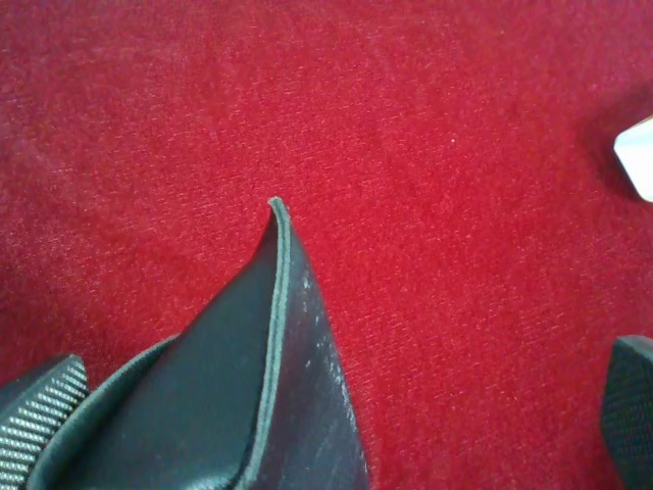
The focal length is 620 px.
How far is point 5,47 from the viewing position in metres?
0.246

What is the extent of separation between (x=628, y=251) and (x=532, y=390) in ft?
0.345

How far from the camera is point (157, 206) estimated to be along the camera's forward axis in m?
0.254

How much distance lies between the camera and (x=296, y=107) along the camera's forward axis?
0.290 metres

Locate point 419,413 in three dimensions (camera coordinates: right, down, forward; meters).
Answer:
(0.040, 0.075, 0.279)

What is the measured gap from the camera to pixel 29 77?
24.7cm

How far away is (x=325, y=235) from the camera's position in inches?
11.05

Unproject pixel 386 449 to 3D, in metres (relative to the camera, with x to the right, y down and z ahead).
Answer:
(0.024, 0.087, 0.269)

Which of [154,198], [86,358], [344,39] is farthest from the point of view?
[344,39]

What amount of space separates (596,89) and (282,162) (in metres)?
0.206

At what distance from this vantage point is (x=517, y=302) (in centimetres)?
31.3

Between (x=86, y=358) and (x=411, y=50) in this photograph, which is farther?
(x=411, y=50)

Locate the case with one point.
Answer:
[246, 398]

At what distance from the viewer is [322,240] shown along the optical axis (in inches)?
11.01

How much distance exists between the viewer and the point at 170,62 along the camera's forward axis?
271 mm

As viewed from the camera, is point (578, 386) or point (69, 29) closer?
point (69, 29)

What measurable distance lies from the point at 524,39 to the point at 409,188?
0.126m

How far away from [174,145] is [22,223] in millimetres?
66
